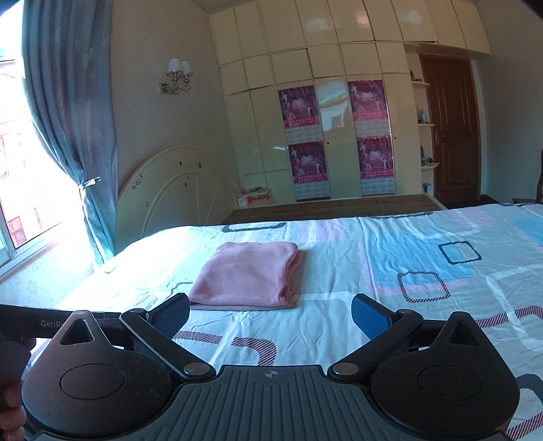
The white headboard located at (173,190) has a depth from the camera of 1.61 meters.
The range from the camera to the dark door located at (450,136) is 2.54 meters.
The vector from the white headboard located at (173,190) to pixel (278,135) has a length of 1.49 meters.
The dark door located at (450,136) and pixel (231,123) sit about 2.80 meters from each other.
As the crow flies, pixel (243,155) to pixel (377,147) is 1.50 meters.
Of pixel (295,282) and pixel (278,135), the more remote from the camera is pixel (278,135).
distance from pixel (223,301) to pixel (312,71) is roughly 2.61 meters
